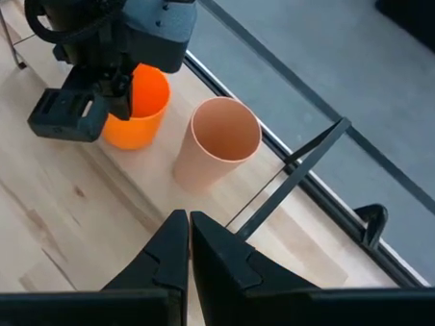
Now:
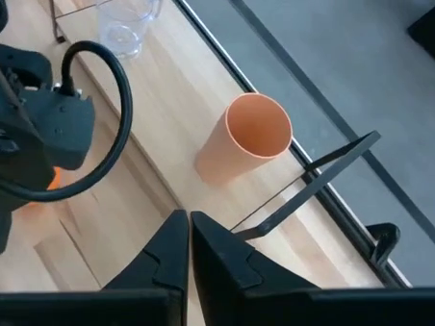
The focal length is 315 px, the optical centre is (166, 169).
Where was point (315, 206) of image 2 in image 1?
[299, 196]
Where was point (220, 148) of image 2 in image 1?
[194, 157]
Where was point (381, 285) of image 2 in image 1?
[377, 267]
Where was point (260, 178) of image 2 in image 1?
[240, 178]
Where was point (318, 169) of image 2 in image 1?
[298, 159]
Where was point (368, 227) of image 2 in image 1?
[355, 210]
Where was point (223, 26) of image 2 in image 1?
[193, 24]
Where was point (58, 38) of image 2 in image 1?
[19, 64]
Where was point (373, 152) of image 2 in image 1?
[356, 128]
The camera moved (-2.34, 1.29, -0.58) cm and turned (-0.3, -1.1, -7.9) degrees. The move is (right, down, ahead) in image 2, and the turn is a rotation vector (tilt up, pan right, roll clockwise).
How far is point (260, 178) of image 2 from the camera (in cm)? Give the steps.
Match in image 1: (240, 178)
Lens distortion: small
Without the rotation = (240, 178) rotated by (0.3, 1.1, 7.9) degrees = (245, 187)
Parallax in x = 245 − 260 = -15 px
Pixels from centre = 245 − 166 = 79 px
Depth = (focal length × move right − pixels from centre × move ahead) / parallax = (315 × (-2.34) − 79 × (-0.58)) / (-15) = (-737.1 − (-45.82)) / (-15) = -691.28 / (-15) = 46.1 cm
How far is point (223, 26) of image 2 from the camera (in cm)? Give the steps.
Match in image 1: (193, 24)
Lens distortion: small
Without the rotation = (193, 24) rotated by (0.3, 1.1, 7.9) degrees = (219, 27)
Parallax in x = 219 − 223 = -4 px, too small to triangulate
Depth ≈ 177.2 cm
